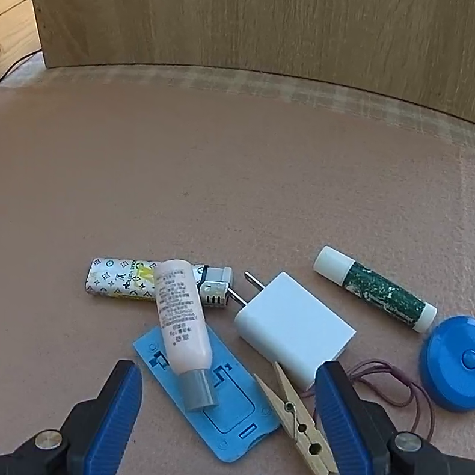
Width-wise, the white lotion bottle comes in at 2.1 centimetres.
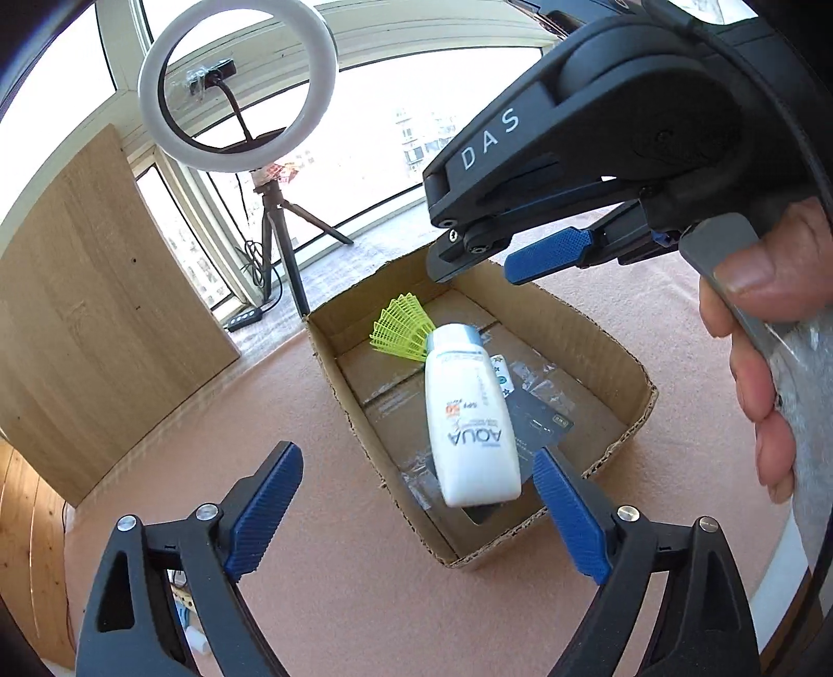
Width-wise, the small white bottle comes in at 4.2 centimetres.
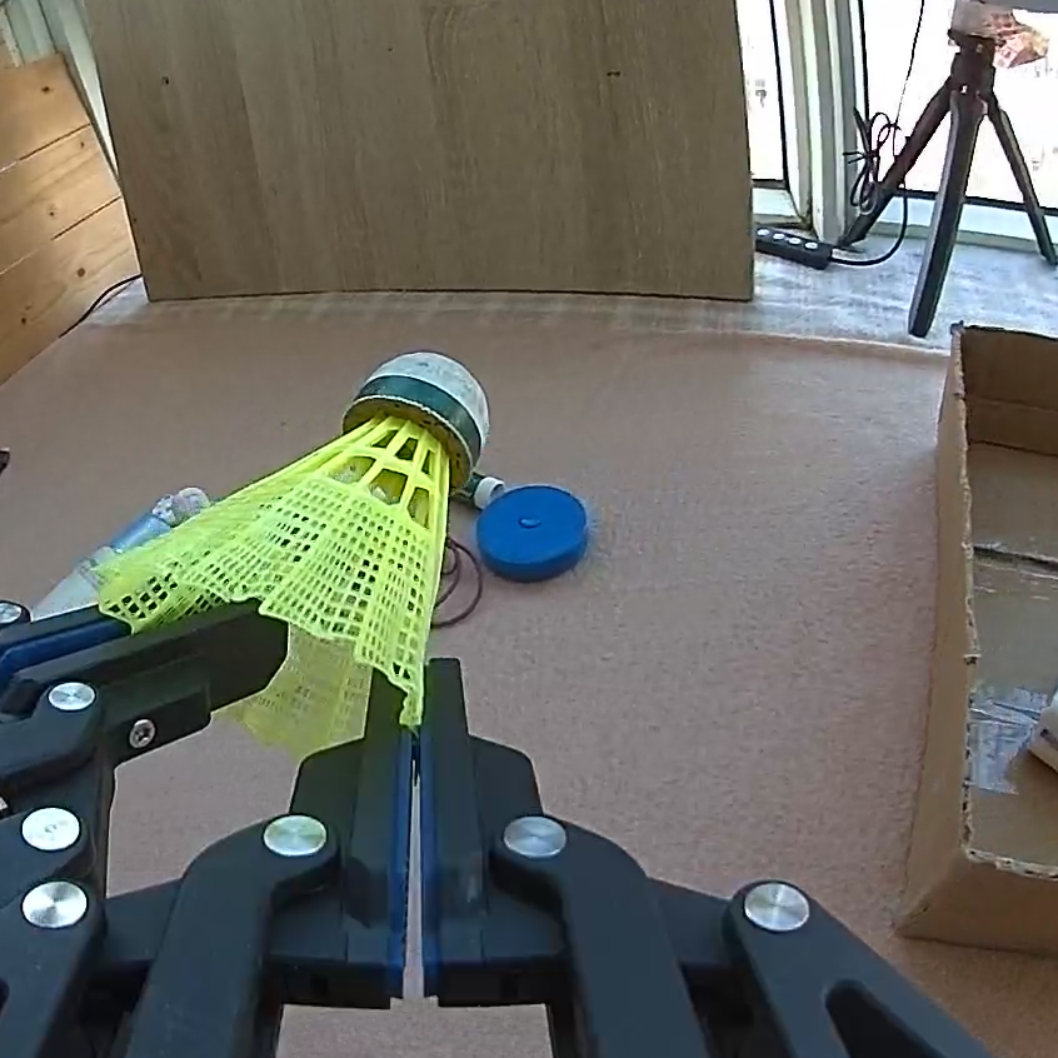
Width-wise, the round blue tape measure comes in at 4.8 centimetres.
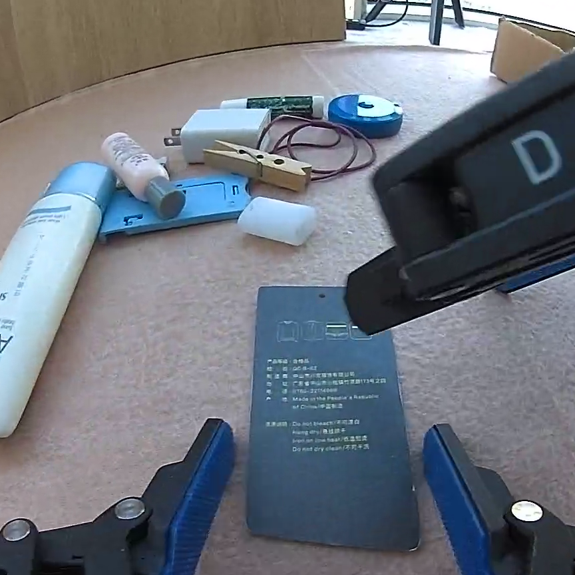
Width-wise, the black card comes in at 5.0 centimetres.
